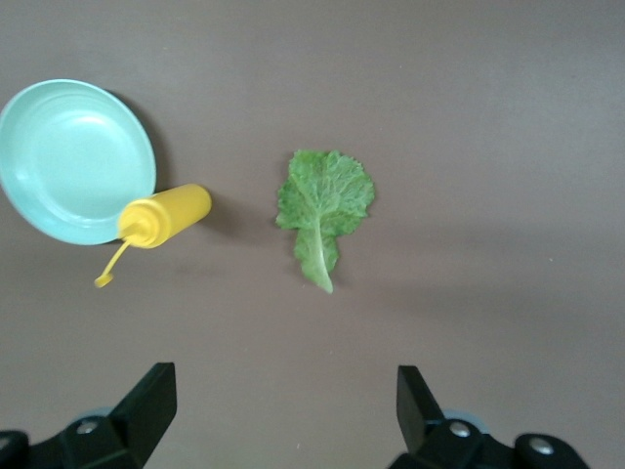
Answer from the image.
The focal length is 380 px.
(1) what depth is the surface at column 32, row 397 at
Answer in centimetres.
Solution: Approx. 57.7 centimetres.
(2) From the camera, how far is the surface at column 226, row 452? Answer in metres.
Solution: Approx. 0.586 metres.
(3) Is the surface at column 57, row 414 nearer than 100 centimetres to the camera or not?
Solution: Yes.
